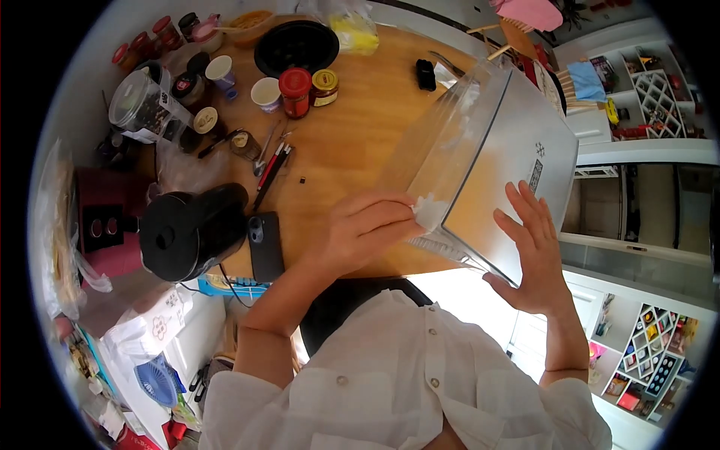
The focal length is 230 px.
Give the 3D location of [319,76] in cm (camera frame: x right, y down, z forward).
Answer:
(-12.8, -33.8, 41.2)

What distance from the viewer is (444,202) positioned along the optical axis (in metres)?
0.218

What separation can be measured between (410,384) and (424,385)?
1.5 cm

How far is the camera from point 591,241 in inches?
61.89

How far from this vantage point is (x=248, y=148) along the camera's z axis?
40.7 cm

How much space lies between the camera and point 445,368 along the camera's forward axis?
21.0 centimetres

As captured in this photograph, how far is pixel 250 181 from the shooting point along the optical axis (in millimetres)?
480

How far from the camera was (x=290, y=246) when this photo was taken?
0.528 metres

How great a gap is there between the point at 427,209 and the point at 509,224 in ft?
0.299

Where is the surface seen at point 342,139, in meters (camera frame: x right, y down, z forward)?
(-0.087, -0.220, 0.526)

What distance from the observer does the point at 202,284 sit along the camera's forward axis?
64.9 centimetres

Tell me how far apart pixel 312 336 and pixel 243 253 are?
256mm

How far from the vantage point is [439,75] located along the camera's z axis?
596mm

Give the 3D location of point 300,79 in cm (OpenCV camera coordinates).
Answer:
(-14.7, -28.4, 34.7)

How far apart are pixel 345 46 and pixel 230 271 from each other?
0.639 meters

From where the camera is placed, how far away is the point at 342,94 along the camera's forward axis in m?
0.517

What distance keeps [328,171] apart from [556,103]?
6.672 feet
